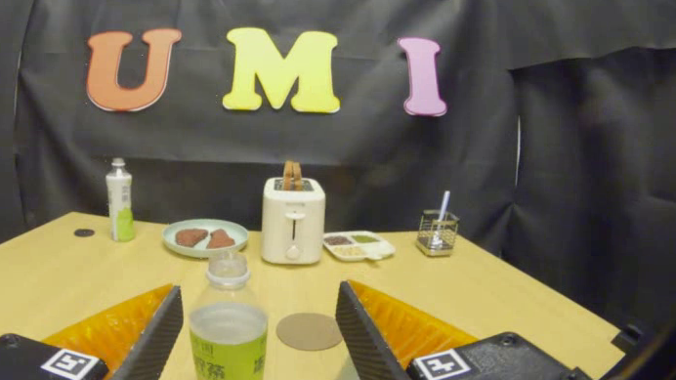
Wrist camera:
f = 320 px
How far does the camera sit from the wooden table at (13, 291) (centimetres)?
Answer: 24.6 cm
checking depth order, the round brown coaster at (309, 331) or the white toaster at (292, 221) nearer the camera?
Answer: the round brown coaster
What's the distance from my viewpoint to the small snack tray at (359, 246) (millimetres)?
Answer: 714 mm
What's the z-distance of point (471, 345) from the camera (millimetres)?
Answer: 85 mm
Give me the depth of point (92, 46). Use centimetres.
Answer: 62.9 cm
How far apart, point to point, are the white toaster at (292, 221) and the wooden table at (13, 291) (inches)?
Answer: 20.5 in
